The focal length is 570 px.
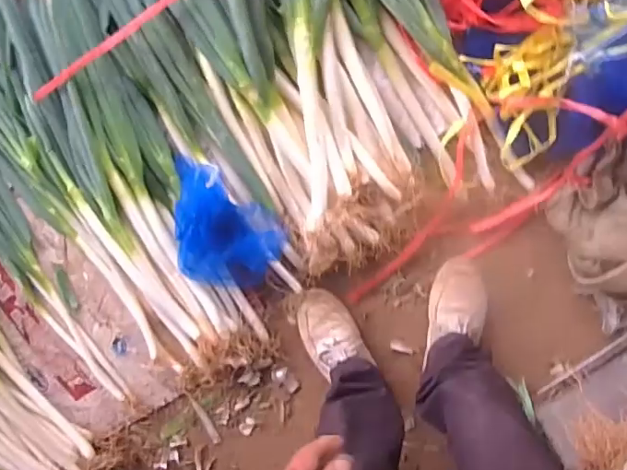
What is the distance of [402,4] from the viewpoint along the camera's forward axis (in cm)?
75.8

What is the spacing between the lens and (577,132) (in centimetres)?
85.2

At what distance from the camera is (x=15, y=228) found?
0.984 metres

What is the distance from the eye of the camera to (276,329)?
40.36 inches

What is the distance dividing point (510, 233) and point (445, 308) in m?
0.173

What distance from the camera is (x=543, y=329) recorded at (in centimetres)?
101.6

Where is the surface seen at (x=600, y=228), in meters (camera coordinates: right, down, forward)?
(0.482, -0.002, 0.877)

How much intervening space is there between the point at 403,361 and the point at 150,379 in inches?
19.27

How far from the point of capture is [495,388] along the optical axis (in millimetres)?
779

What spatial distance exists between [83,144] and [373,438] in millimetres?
620

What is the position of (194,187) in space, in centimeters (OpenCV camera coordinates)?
(-18.6, -6.7, 86.7)

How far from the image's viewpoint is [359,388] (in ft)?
2.963

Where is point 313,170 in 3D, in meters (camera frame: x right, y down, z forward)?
(0.000, -0.097, 0.860)

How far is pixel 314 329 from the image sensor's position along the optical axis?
0.984 metres

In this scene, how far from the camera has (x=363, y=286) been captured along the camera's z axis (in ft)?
3.294
